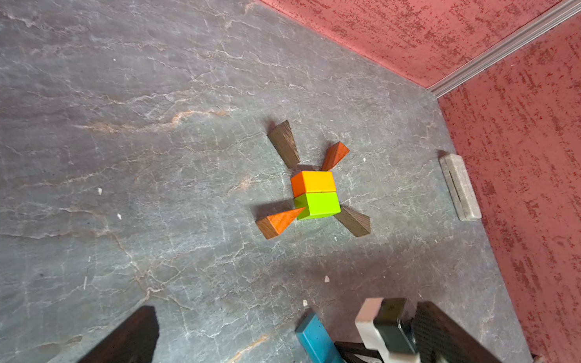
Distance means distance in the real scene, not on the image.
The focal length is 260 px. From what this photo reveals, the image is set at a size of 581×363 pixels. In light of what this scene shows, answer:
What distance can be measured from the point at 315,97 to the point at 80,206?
39.2 cm

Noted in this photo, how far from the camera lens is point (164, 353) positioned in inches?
9.59

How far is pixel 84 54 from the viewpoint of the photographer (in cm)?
28.0

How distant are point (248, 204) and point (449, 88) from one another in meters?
0.839

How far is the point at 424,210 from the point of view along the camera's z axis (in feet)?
1.935

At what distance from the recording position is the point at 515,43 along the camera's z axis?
724 millimetres

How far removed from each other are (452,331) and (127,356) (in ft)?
0.314

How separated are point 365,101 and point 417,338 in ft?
1.845

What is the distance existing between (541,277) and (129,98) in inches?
37.40

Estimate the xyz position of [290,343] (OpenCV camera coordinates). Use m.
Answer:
(-0.001, 0.175, 0.316)

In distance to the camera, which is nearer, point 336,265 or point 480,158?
point 336,265

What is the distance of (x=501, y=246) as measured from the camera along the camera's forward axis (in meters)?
0.746

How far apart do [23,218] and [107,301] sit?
94 mm

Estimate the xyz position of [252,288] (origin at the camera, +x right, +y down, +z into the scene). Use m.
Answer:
(-0.044, 0.114, 0.309)

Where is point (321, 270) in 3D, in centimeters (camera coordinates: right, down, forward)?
(4.3, 11.5, 37.5)

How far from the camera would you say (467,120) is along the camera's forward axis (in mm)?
825

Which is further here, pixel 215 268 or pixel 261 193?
pixel 261 193

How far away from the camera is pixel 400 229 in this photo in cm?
51.6

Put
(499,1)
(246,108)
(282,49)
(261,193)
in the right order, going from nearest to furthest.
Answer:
(261,193), (246,108), (282,49), (499,1)

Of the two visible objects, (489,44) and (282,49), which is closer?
(282,49)

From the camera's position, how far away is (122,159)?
27.1cm

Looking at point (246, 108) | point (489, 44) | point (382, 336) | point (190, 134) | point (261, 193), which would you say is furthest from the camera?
point (489, 44)

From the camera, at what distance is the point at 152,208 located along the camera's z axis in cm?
27.4
